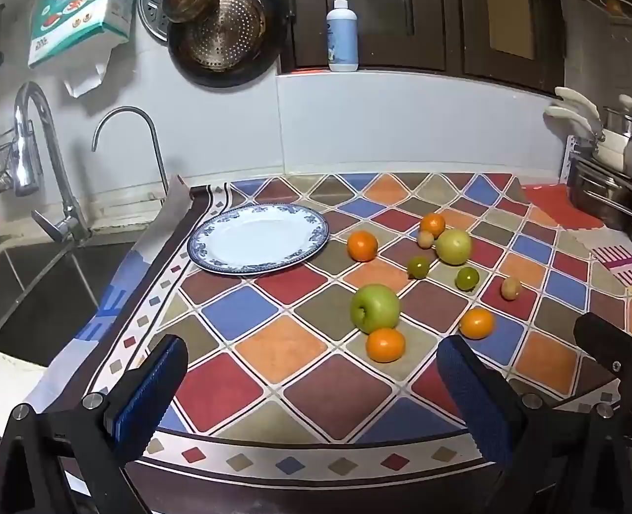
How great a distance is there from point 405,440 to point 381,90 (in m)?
0.565

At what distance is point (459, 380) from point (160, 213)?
51.4 cm

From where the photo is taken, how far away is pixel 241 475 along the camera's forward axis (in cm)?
17.2

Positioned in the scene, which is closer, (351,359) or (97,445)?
(97,445)

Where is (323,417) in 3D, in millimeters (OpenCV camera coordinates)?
(6, 128, 218)

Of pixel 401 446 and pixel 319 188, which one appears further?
pixel 319 188

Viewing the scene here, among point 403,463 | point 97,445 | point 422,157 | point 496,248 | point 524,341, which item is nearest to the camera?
point 97,445

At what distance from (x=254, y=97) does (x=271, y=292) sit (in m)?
0.387

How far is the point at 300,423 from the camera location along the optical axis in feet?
0.700

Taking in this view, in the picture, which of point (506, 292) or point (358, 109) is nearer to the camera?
point (506, 292)

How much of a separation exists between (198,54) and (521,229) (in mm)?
660

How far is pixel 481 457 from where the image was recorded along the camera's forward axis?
16.6cm

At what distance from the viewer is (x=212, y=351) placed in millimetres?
281

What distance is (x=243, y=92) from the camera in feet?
1.667

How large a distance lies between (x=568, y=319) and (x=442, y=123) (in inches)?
17.85

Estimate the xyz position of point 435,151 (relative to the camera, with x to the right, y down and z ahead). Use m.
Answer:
(0.256, -0.224, 0.583)

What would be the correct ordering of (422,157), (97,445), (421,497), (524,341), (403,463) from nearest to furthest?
(97,445)
(421,497)
(403,463)
(524,341)
(422,157)

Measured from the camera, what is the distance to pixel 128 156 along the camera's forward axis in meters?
0.557

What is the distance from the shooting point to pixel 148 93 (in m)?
0.485

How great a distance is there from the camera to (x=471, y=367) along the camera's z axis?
8.1 centimetres

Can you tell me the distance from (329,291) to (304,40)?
0.512 m

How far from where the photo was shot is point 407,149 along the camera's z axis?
1.905ft

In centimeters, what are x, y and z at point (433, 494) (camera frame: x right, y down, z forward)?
(8.2, 16.4, 14.9)
